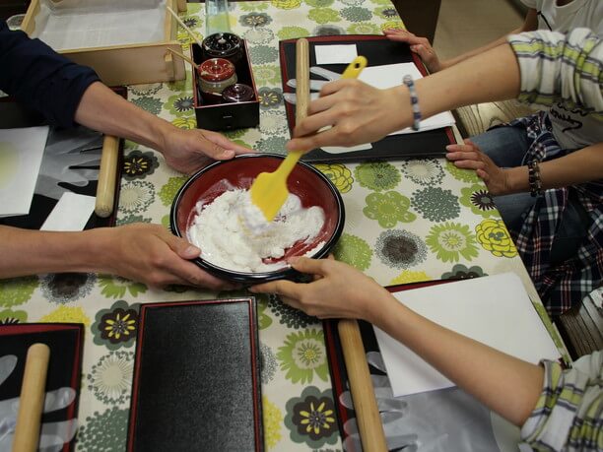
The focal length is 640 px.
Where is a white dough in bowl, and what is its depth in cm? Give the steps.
Position in the image: (248, 244)
Edges: (188, 234), (321, 227)
Size in pixels = sqrt((321 - 188)**2 + (234 - 227)**2) = 133 px
True size ~ 18.9 cm
Depth = focal length * true size / size in pixels = 640 * 18.9 / 133 = 90.9 cm
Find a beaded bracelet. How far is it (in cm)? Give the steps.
Position in the image: (413, 100)
Edges: (408, 75), (418, 129)
Size in pixels = sqrt((418 - 408)**2 + (129 - 75)**2) = 55 px
True size ~ 7.7 cm
Depth = focal length * true size / size in pixels = 640 * 7.7 / 55 = 89.6 cm
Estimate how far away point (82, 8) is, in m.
1.25
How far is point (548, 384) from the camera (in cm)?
72.5
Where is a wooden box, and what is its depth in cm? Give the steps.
Position in the image: (227, 109)
Edges: (198, 45), (232, 129)
Size in pixels = sqrt((232 - 198)**2 + (129 - 45)**2) = 91 px
True size ~ 14.9 cm
Depth = focal length * true size / size in pixels = 640 * 14.9 / 91 = 104.8 cm
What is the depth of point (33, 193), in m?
0.97
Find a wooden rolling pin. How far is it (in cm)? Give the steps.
Position in the image: (107, 176)
Edges: (102, 217), (111, 136)
Size in pixels = sqrt((111 - 102)**2 + (217 - 136)**2) = 81 px
True size ~ 12.2 cm
Depth = focal length * true size / size in pixels = 640 * 12.2 / 81 = 96.4 cm
